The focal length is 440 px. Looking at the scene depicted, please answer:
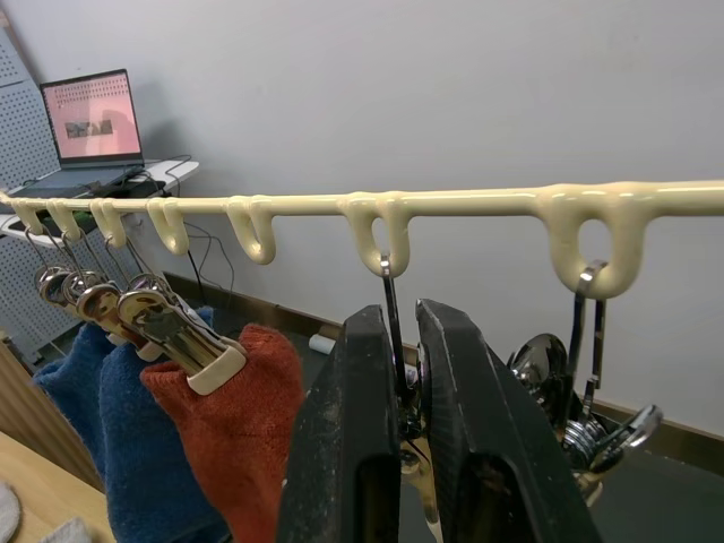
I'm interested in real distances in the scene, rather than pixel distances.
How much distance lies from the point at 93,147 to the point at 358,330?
1.25m

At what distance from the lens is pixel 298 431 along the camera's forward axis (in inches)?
2.70

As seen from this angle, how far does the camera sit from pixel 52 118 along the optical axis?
1.11 metres

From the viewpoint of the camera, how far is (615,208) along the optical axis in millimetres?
86

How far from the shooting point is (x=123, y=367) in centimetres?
16.1

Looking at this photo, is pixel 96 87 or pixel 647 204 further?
pixel 96 87

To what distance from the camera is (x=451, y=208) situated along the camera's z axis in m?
0.10

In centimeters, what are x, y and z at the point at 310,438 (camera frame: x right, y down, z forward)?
(-0.8, 2.5, 6.5)

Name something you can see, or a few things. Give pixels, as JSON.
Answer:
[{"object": "clip", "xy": [399, 338]}]

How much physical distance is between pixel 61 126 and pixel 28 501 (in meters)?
1.04

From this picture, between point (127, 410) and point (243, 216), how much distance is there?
0.09m

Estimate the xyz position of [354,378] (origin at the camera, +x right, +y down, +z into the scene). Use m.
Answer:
(-0.001, 0.017, 0.070)

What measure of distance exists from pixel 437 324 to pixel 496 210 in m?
0.03

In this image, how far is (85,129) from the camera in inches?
42.71

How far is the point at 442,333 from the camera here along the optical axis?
8.1 cm

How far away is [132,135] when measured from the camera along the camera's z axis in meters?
1.04

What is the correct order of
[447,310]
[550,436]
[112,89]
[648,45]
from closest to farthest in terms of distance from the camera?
[550,436], [447,310], [648,45], [112,89]

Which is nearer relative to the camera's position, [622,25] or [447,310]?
[447,310]
